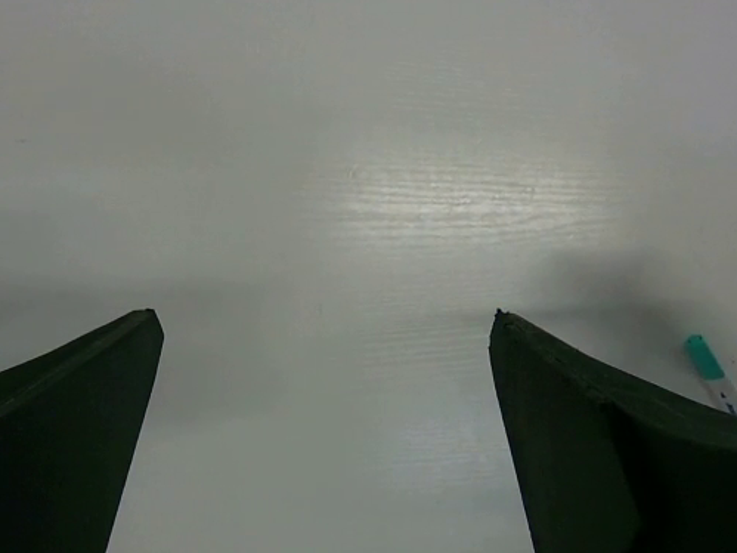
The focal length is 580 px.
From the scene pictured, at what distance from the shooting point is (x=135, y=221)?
31.3 cm

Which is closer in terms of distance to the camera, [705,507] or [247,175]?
[705,507]

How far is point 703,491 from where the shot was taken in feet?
0.208

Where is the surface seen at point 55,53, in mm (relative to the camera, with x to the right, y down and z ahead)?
(-168, -119, 297)

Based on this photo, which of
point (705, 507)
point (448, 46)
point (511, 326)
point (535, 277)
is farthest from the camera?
point (535, 277)

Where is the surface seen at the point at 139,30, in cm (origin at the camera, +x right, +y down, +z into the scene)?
(-12.5, -13.4, 30.4)

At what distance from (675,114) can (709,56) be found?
0.046 m

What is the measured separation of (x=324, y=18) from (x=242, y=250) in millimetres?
141

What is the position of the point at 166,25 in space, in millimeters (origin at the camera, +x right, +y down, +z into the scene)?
(-111, -138, 307)

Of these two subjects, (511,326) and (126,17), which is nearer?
(511,326)

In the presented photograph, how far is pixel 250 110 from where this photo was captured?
0.321 metres

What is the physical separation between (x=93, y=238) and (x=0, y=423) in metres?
0.252

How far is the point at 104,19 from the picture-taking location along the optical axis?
300mm

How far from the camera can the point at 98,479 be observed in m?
0.113

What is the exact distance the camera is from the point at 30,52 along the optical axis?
0.294 metres

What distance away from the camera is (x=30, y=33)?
0.293m

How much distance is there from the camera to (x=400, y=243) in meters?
0.347

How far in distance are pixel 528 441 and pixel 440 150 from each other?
251mm

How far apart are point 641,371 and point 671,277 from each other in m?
0.065

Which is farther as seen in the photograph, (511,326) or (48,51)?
(48,51)

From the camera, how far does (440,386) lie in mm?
360

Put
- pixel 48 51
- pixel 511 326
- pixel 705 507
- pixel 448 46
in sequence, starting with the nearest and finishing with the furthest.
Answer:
pixel 705 507 → pixel 511 326 → pixel 48 51 → pixel 448 46

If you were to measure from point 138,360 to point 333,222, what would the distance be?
21.2 centimetres
